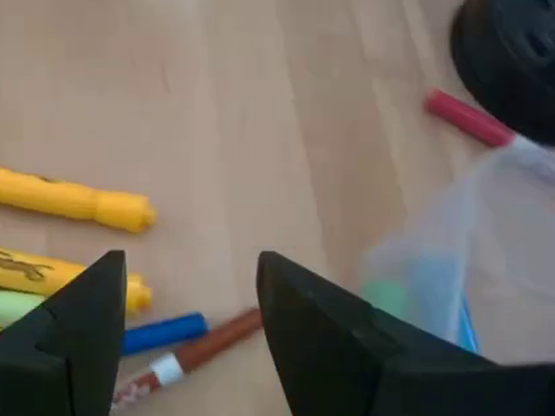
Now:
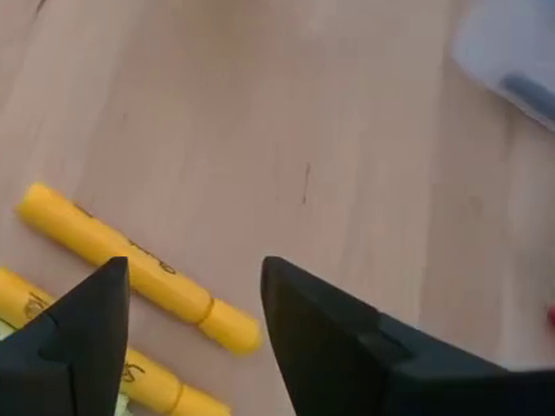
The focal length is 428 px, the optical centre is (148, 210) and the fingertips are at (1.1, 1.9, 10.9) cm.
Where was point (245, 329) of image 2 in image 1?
[133, 207]
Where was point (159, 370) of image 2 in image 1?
[69, 266]
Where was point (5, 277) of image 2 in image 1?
out of view
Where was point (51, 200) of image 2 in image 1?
out of view
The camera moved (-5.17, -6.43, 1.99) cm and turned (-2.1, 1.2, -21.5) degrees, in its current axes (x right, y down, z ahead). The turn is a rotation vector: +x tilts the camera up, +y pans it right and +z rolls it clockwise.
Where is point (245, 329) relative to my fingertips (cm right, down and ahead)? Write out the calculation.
In image 1: (133, 207)
Lens distortion: small
Corrected for the turn = (133, 207) rotated by (2.1, -1.2, 21.5) degrees = (129, 185)
Parallax in y = 185 - 329 = -144 px
Pixels from centre = 185 - 210 = -25 px
Depth = (focal length × move down - pixels from centre × move ahead) / parallax = (428 × (-6.43) - (-25) × 1.99) / (-144) = (-2752.04 - (-49.75)) / (-144) = -2702.29 / (-144) = 18.8 cm
Right of the camera = (x - centre x) × depth / focal length = (245 - 148) × 18.8 / 428 = 4.3 cm
Down from the camera = (y - centre y) × depth / focal length = (329 - 210) × 18.8 / 428 = 5.2 cm
From the fingertips = (right, down, depth) - fingertips = (4.3, 5.2, 18.8) - (1.1, 1.9, 10.9) = (3.2, 3.3, 7.9) cm
Would closing now pinch that exact spot? no
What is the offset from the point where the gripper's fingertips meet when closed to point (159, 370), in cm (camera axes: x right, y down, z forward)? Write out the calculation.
In image 1: (69, 266)
Lens distortion: small
Corrected for the turn = (69, 266) rotated by (2.1, -1.2, 21.5) degrees = (48, 216)
Parallax in y = 216 - 370 = -154 px
Pixels from centre = 216 - 210 = 6 px
Depth = (focal length × move down - pixels from centre × move ahead) / parallax = (428 × (-6.43) - 6 × 1.99) / (-154) = (-2752.04 - 11.94) / (-154) = -2763.98 / (-154) = 17.9 cm
Right of the camera = (x - centre x) × depth / focal length = (159 - 148) × 17.9 / 428 = 0.5 cm
Down from the camera = (y - centre y) × depth / focal length = (370 - 210) × 17.9 / 428 = 6.7 cm
From the fingertips = (right, down, depth) - fingertips = (0.5, 6.7, 17.9) - (1.1, 1.9, 10.9) = (-0.6, 4.8, 7.0) cm
Would closing now pinch that exact spot? no
